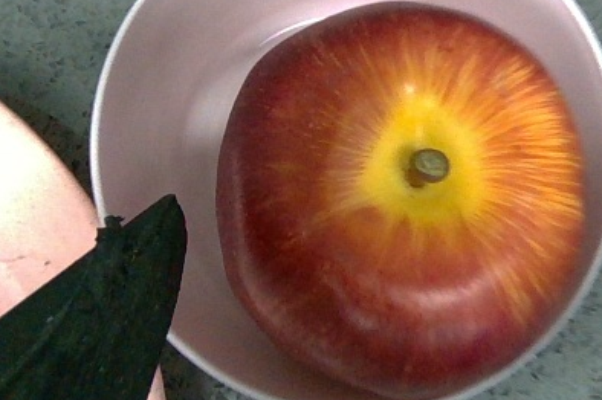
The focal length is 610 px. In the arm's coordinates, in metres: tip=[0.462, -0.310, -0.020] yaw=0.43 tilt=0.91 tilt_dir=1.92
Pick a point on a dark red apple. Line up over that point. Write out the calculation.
Dark red apple: pixel (402, 193)
Spot straight below the gripper: (438, 221)
Error right in the image ≈ -0.006 m
Error up in the image ≈ 0.004 m
Image right, in the arm's axes = (cos(yaw), sin(yaw)) = (cos(0.43), sin(0.43)) = (0.909, 0.417)
Image up, in the arm's axes = (-sin(yaw), cos(yaw)) = (-0.417, 0.909)
Move = error right × image right + error up × image up = -0.006 × (0.909, 0.417) + 0.004 × (-0.417, 0.909) = (-0.007, 0.001) m
Goal = tip + move = (0.462, -0.310) + (-0.007, 0.001) = (0.455, -0.309) m
Length of the move = √((-0.007)² + 0.001²) = 0.007 m
Lined up before moving (within 0.02 m)? 0.007 < 0.02, so yes
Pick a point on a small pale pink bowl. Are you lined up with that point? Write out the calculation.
Small pale pink bowl: pixel (194, 38)
Spot straight below the gripper: (438, 221)
Error right in the image ≈ -0.050 m
Error up in the image ≈ 0.048 m
Image right, in the arm's axes = (cos(yaw), sin(yaw)) = (cos(0.43), sin(0.43)) = (0.909, 0.417)
Image up, in the arm's axes = (-sin(yaw), cos(yaw)) = (-0.417, 0.909)
Move = error right × image right + error up × image up = -0.050 × (0.909, 0.417) + 0.048 × (-0.417, 0.909) = (-0.065, 0.023) m
Goal = tip + move = (0.462, -0.310) + (-0.065, 0.023) = (0.397, -0.287) m
Length of the move = √((-0.065)² + 0.023²) = 0.069 m
Lined up (within 0.02 m)? 0.069 ≥ 0.02, so no
